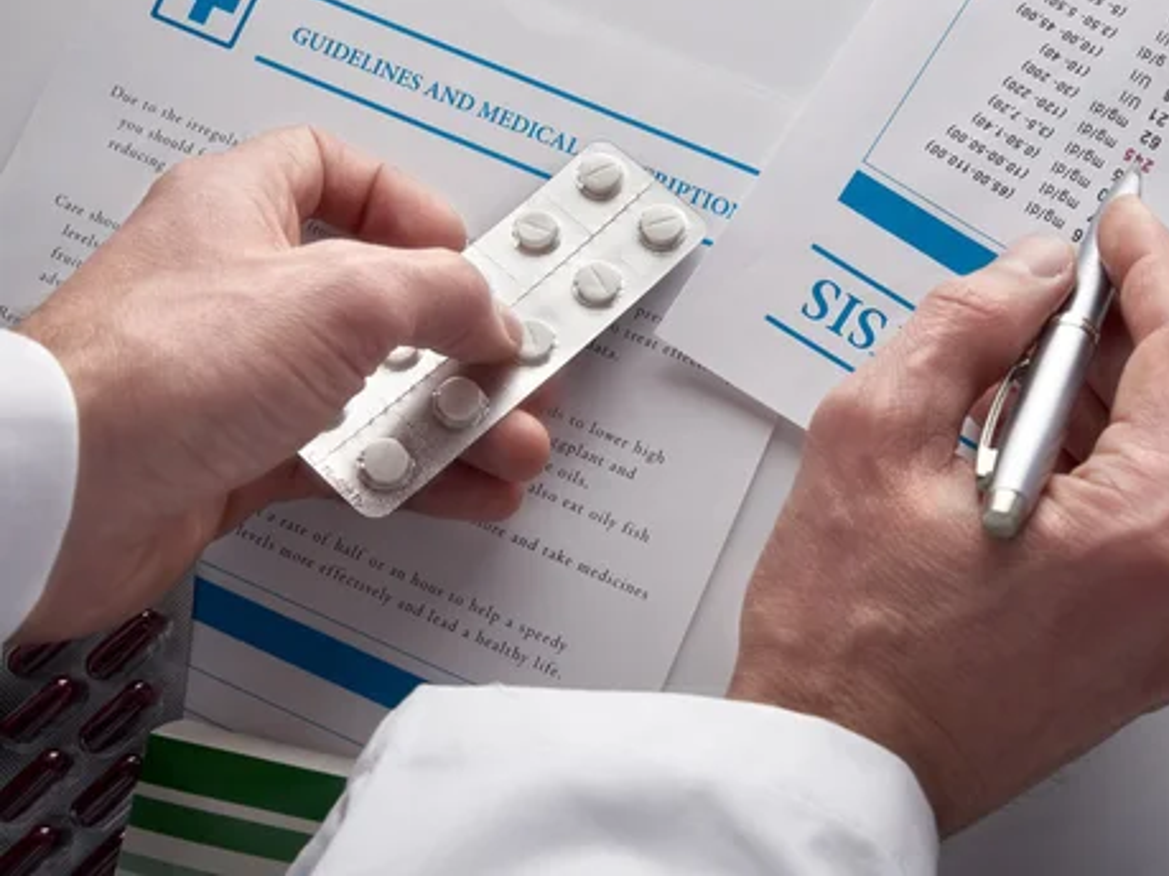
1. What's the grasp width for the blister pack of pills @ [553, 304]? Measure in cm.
4
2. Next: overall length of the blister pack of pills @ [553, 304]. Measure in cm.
12
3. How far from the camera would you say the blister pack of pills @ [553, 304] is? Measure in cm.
60
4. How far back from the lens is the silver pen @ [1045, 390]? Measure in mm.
525
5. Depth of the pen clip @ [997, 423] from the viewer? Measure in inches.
21
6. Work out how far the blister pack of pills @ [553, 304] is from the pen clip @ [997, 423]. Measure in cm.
13
